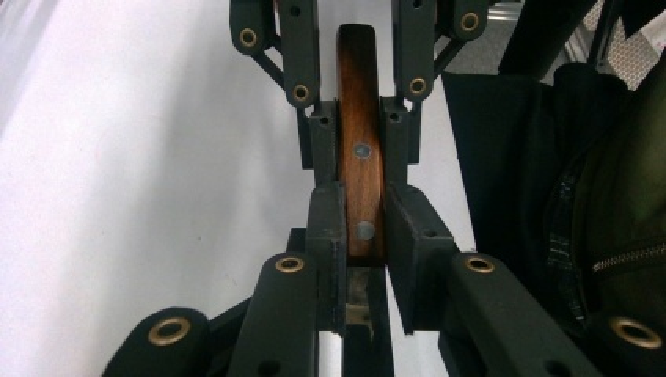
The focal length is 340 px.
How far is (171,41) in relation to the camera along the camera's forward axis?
20.4cm

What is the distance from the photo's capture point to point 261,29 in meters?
0.10

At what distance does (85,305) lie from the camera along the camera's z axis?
14.3cm

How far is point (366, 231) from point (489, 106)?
23.4cm

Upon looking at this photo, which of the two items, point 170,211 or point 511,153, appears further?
point 511,153

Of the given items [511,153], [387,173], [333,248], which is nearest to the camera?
[333,248]

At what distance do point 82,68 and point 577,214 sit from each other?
32.7cm

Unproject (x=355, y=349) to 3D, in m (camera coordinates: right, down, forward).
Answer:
(0.005, 0.038, 0.080)

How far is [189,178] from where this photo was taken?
0.17m

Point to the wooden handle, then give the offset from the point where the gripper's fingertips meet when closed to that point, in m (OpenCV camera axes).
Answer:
[360, 148], offset (-0.001, -0.020, -0.009)

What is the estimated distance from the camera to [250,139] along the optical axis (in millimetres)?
181

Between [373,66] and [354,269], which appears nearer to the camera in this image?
[354,269]

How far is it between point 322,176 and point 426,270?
2.07 inches

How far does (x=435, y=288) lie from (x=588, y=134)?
255mm

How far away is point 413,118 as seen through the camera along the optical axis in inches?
4.72

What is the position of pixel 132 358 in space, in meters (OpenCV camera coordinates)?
(-0.029, 0.025, 0.049)

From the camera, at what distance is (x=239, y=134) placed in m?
0.18

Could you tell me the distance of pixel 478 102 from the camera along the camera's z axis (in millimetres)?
278
